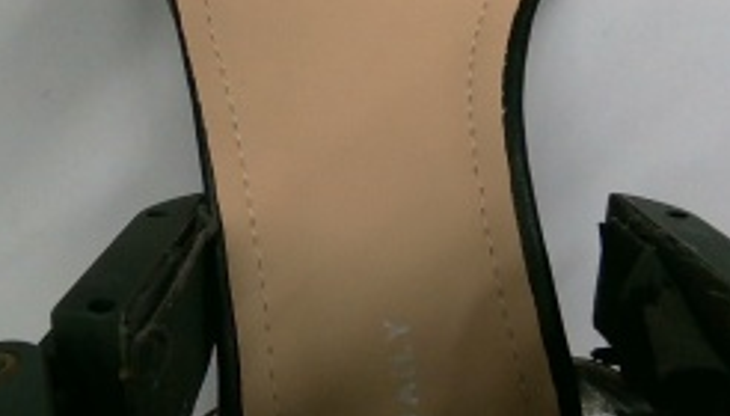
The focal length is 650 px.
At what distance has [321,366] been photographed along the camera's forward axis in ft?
0.250

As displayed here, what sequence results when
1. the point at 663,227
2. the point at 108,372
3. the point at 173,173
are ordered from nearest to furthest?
the point at 108,372
the point at 663,227
the point at 173,173

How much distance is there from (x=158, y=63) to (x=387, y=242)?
6.8cm

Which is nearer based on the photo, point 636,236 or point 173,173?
point 636,236

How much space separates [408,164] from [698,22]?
3.26 inches

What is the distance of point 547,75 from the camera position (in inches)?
5.00

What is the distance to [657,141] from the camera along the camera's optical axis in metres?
0.131

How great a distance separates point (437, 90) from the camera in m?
0.082

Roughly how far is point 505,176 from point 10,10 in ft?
0.318

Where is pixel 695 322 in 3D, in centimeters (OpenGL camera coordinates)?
(4.0, -1.4, -7.9)

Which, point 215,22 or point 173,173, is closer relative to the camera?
point 215,22

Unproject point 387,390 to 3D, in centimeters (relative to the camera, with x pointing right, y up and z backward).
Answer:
(0.3, -2.1, -7.6)

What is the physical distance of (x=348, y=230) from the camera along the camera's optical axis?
7.9cm

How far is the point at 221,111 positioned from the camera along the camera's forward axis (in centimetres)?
8.2

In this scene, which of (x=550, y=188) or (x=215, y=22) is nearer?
(x=215, y=22)

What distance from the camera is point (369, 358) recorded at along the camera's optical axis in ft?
0.250

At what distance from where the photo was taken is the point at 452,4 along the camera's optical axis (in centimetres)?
8.5

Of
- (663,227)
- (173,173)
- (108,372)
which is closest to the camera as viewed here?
(108,372)

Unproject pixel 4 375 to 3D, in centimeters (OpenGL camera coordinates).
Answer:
(-3.6, -1.7, -6.3)

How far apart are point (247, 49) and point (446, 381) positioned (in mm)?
51

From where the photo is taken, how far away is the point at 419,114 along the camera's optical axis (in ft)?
0.268

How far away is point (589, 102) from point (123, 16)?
9.1 cm

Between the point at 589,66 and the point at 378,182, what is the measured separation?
0.225 ft
